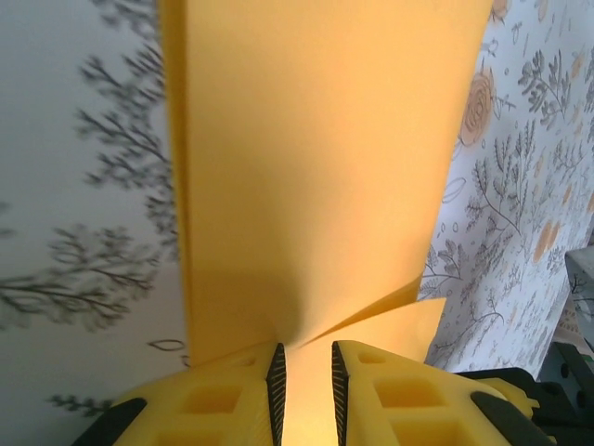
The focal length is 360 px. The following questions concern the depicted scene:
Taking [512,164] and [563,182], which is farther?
[563,182]

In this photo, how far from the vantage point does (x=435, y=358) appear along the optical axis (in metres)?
0.19

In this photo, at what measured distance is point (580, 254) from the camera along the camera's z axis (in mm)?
134

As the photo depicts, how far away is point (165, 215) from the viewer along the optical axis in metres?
0.06

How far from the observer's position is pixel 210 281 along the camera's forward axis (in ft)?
0.24

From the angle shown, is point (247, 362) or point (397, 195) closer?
point (247, 362)

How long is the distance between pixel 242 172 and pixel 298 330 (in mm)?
49

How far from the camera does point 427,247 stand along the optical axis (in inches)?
5.44

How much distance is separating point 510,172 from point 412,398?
0.522 ft

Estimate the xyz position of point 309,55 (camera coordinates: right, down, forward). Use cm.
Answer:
(0.2, -3.4, 7.3)

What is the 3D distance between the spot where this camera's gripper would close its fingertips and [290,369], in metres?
0.01

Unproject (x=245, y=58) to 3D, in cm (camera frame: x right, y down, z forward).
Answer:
(-1.0, -2.9, 6.4)

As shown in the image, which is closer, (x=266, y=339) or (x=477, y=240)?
(x=266, y=339)

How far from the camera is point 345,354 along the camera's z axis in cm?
7.9

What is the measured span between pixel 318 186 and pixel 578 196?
398 mm

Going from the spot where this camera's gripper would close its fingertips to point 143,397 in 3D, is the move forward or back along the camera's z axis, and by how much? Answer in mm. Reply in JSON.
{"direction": "back", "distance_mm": 30}

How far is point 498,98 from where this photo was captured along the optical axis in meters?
0.15

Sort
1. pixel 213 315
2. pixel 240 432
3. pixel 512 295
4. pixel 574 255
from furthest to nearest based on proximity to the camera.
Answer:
pixel 512 295 → pixel 574 255 → pixel 213 315 → pixel 240 432

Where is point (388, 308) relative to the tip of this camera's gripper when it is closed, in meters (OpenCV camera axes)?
(0.030, -0.004, 0.037)

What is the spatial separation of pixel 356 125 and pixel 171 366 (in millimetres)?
68

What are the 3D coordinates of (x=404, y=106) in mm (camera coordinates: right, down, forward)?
(29, -33, 101)

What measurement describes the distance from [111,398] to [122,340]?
0.01 meters

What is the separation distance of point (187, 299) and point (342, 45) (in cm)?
6.2

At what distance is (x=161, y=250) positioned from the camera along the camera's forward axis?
0.06 m

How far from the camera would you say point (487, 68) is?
0.13 metres

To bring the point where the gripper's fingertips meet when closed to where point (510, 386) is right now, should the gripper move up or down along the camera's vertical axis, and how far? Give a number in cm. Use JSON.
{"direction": "down", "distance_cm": 3.5}

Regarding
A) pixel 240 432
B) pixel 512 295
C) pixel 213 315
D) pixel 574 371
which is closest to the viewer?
pixel 240 432
